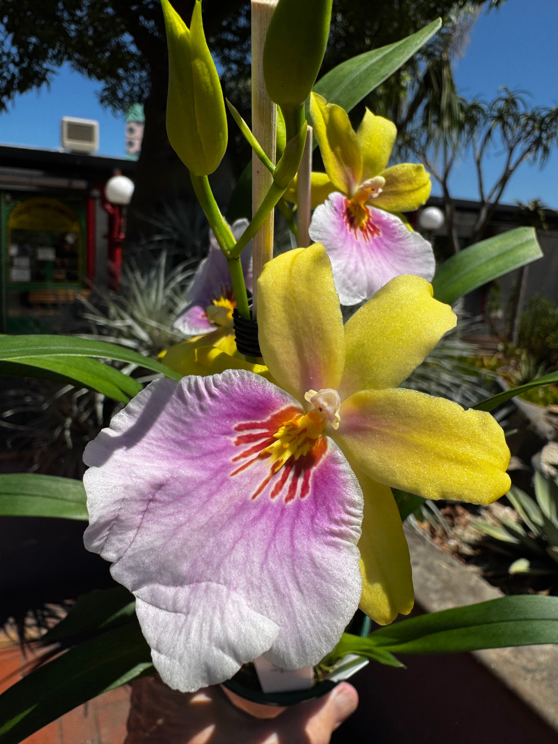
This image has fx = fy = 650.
I'd like the distance from the camera to the yellow orchid flower at (365, 204). [centimetres] Answer in JSON.
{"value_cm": 26.9}
The green flower stem at (222, 241) to the yellow orchid flower at (365, 204), how far? [centimetres] Answer in JSON.
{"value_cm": 8.3}
How far into the scene is the long green leaf at (344, 94), counting from the camera? [centimetres] Answer in JSON.
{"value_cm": 28.6}
please estimate depth for the green flower stem at (222, 241)
[centimetres] Answer in JSON.
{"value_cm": 21.2}
